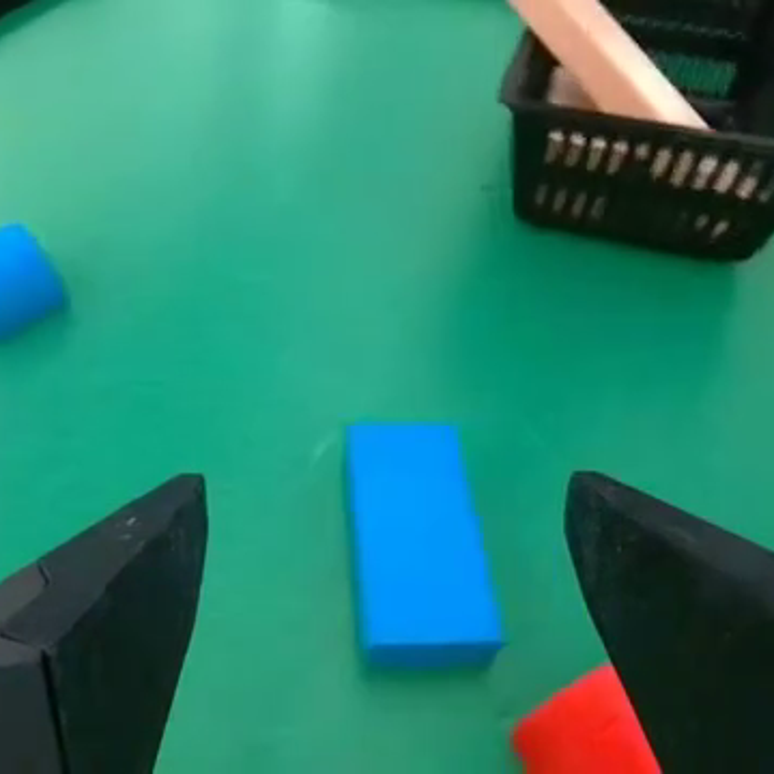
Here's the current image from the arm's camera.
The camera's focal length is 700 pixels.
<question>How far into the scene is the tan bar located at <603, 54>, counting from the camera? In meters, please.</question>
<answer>About 0.230 meters</answer>
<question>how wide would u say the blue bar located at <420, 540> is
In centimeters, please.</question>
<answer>About 3.1 centimeters</answer>
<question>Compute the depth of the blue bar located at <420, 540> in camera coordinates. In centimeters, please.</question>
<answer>About 16.2 centimeters</answer>
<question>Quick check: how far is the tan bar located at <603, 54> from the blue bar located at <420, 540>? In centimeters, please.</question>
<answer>About 17.6 centimeters</answer>
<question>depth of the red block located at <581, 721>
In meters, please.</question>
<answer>About 0.134 meters</answer>
